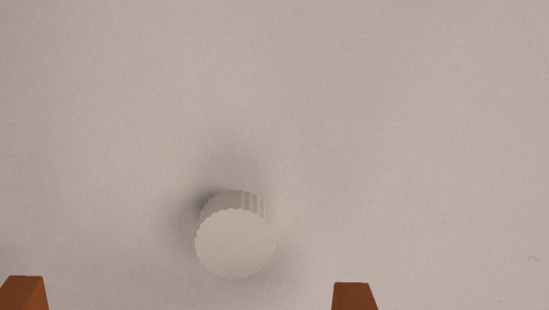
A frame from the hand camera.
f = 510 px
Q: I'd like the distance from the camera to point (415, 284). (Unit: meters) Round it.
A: 0.15
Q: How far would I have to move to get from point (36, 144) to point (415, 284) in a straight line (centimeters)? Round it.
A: 11
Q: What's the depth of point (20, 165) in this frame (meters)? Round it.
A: 0.13
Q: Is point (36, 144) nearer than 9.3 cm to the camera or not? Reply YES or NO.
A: NO
